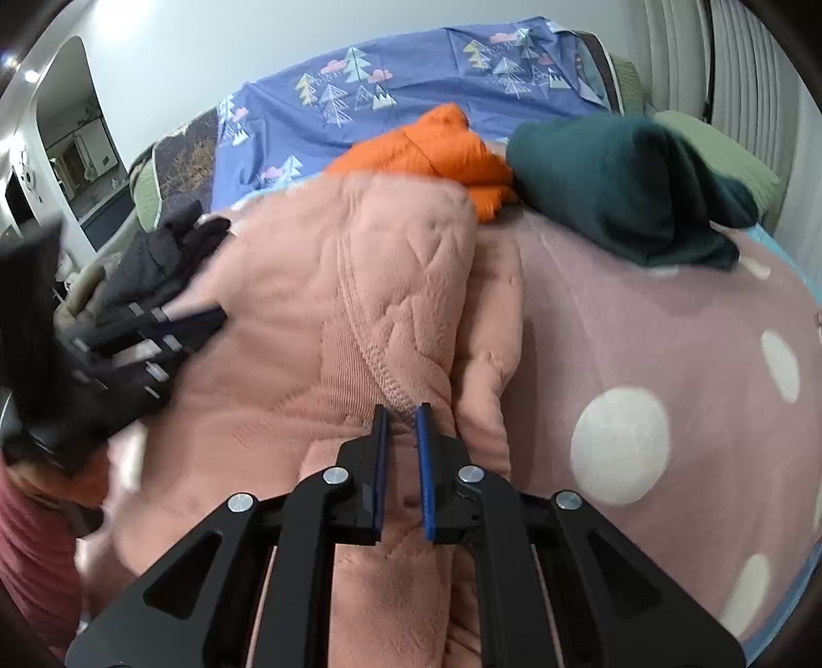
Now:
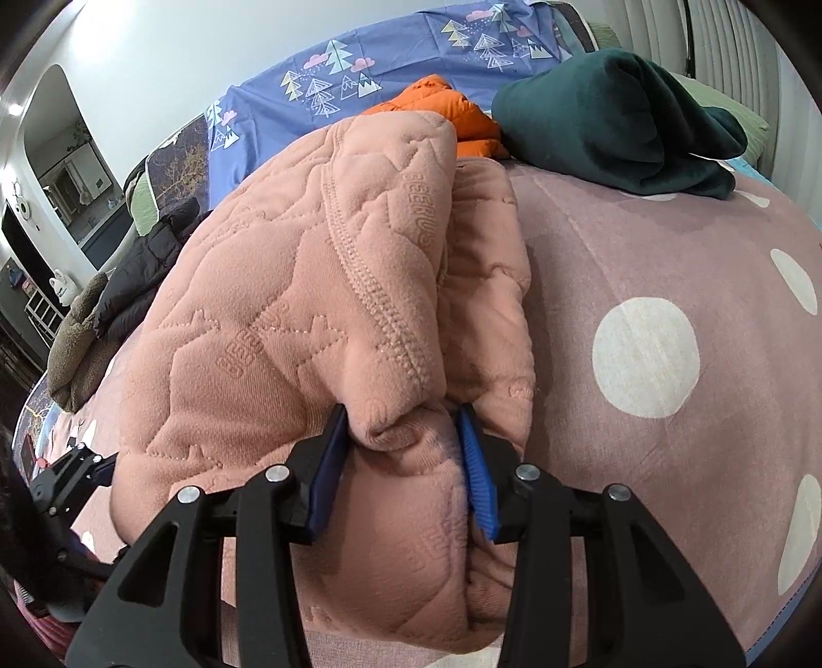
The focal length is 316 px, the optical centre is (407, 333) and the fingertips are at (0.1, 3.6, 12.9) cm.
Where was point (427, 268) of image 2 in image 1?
[447, 386]
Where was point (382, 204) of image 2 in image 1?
[408, 316]
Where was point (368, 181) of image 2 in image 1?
[391, 278]
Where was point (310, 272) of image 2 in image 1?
[340, 377]
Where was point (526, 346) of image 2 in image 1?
[502, 438]
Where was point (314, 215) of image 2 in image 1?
[333, 304]
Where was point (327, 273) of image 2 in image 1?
[359, 382]
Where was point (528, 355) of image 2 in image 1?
[504, 447]
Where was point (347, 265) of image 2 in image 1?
[379, 380]
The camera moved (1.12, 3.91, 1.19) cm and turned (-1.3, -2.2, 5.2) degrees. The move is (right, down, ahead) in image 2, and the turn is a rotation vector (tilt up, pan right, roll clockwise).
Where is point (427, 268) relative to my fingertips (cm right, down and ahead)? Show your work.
In image 1: (447, 386)
Lens distortion: small
Without the rotation = (447, 386) rotated by (1.3, 2.2, -5.2) degrees = (464, 375)
Shift in y = 375 - 268 = 107 px
Pixels from centre = 375 - 333 = 42 px
Depth = (focal length * move down - pixels from centre * move ahead) / shift = (316 * 3.91 - 42 * 1.19) / 107 = (1235.56 - 49.98) / 107 = 1185.58 / 107 = 11.1 cm
Right of the camera = (x - centre x) * depth / focal length = (427 - 407) * 11.1 / 316 = 0.7 cm
Down from the camera = (y - centre y) * depth / focal length = (268 - 333) * 11.1 / 316 = -2.3 cm
Offset = (right, down, depth) - fingertips = (0.7, -2.3, 11.1) - (0.1, 3.6, 12.9) = (0.6, -5.9, -1.8) cm
Between the fingers? no
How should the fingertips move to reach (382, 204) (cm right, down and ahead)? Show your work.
In image 1: (408, 316)
Lens distortion: too large to triangulate
Estimated depth ~ 12.2 cm
Right of the camera ~ -1.0 cm
Down from the camera ~ -5.3 cm
Offset = (right, down, depth) - fingertips = (-1.0, -5.3, 12.2) - (0.1, 3.6, 12.9) = (-1.1, -8.9, -0.7) cm
Between the fingers? no
